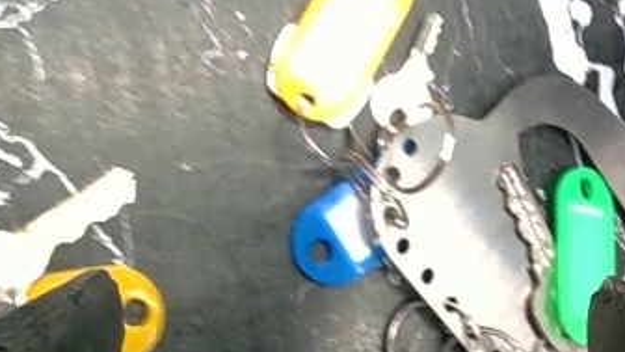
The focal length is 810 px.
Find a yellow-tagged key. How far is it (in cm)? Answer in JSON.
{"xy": [328, 54], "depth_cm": 19.3}
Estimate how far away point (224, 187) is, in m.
0.188
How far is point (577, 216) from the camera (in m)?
0.219
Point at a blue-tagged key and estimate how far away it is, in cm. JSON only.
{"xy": [337, 254], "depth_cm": 19.5}
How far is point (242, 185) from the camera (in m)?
0.190
